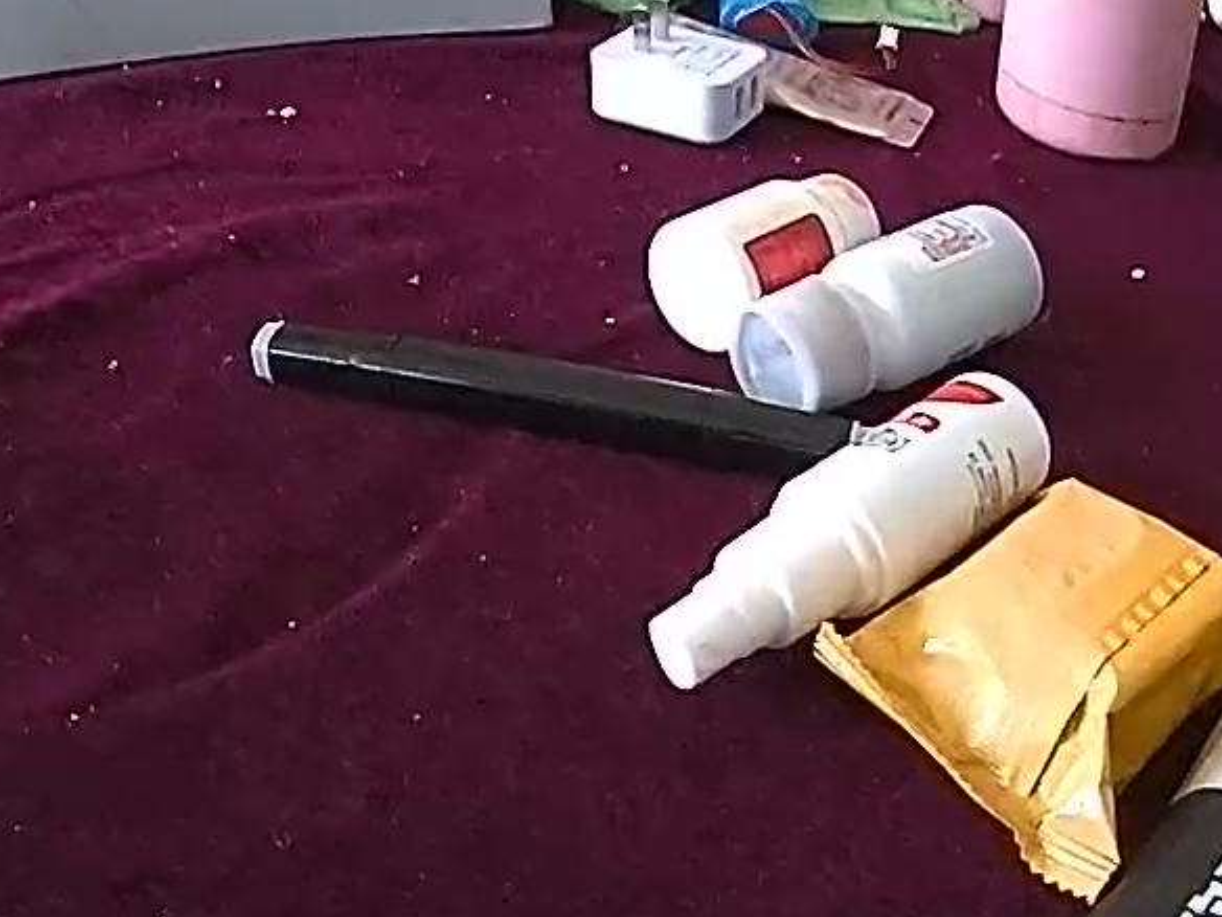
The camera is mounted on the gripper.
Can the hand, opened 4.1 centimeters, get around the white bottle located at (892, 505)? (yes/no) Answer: yes
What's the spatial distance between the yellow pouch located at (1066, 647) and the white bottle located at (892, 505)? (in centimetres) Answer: 4.4 centimeters
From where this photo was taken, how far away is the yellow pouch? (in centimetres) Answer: 19.8 centimeters
